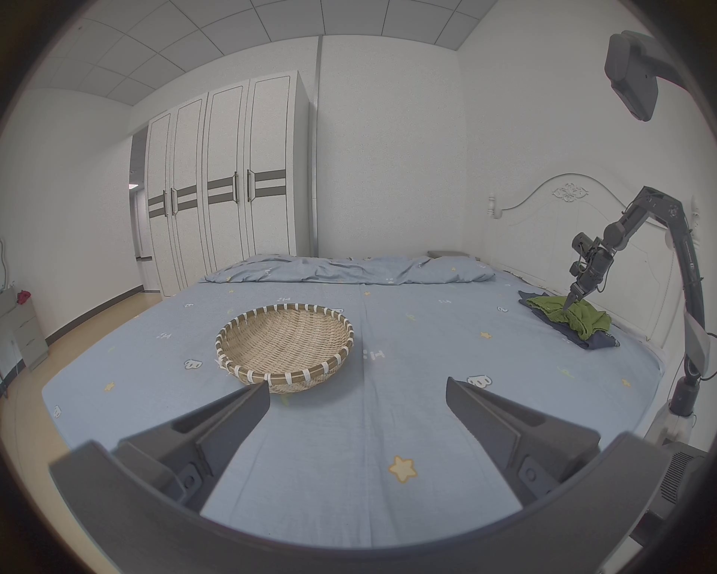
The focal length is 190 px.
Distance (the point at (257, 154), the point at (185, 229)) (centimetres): 88.1
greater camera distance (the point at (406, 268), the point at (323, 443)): point at (406, 268)
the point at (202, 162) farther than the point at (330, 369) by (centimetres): 82.1
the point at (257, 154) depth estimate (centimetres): 113.8
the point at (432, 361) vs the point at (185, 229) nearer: point at (432, 361)
